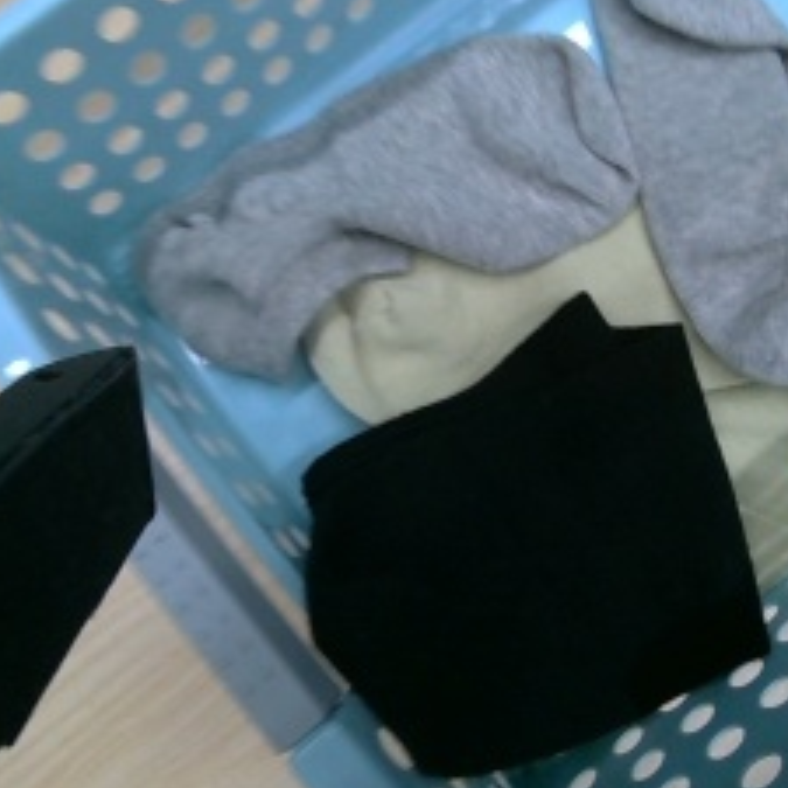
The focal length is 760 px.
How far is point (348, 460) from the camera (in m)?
0.197
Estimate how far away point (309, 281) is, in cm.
20.4
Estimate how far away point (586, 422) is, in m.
0.194
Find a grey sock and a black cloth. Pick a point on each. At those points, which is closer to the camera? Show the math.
Grey sock: at (464, 162), depth ≈ 22.2 cm
Black cloth: at (530, 579), depth ≈ 17.6 cm
Depths: 17.6 < 22.2
Closer to the camera: black cloth
